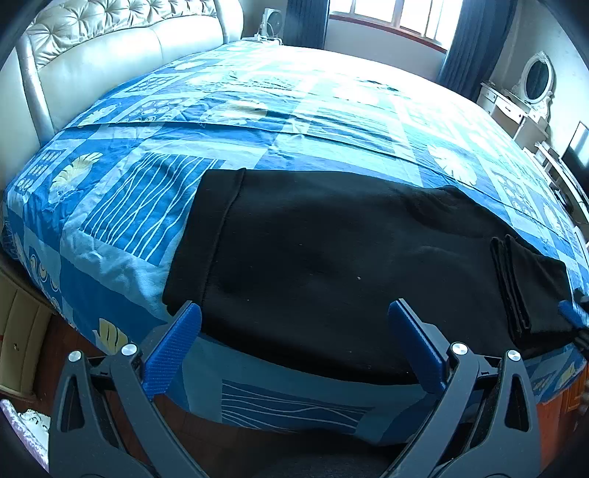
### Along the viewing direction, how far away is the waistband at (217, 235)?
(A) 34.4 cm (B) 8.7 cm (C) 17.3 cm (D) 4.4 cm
C

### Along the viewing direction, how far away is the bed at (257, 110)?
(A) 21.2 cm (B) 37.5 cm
B

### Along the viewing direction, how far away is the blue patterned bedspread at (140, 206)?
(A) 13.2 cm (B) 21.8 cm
B

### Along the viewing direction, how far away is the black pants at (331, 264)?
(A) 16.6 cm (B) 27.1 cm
A

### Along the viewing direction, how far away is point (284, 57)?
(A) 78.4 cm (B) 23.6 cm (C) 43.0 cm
A

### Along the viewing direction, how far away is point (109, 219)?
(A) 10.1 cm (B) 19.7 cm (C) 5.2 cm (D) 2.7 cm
B

